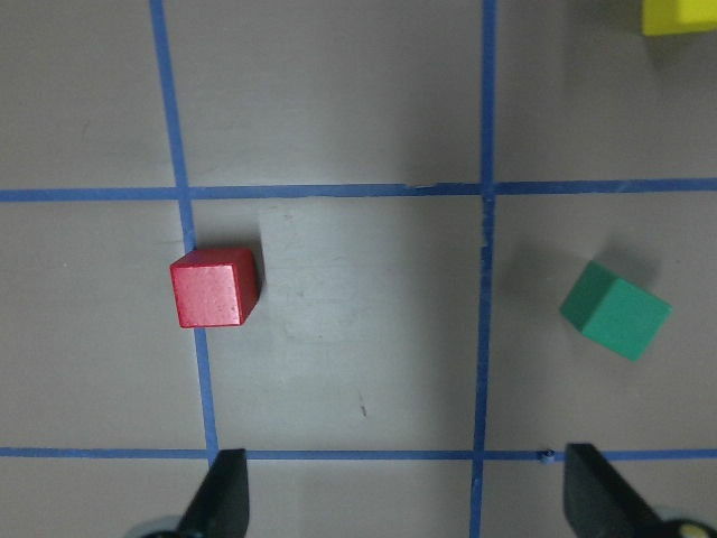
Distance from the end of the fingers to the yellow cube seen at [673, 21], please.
Estimated at 335 mm.
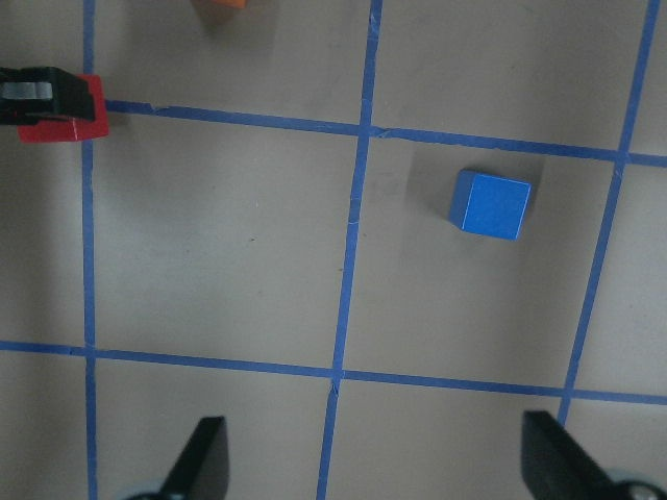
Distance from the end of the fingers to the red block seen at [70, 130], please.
Estimated at 315 mm.
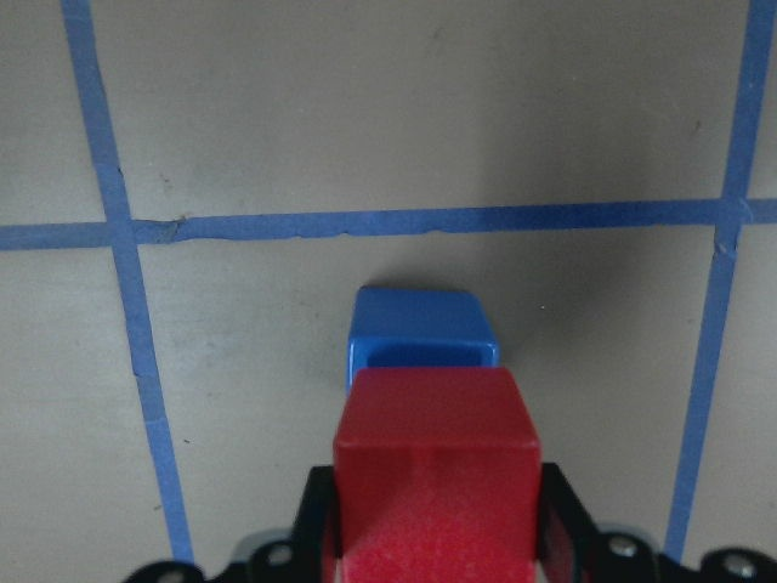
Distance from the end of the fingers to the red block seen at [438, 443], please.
Estimated at 29 mm.
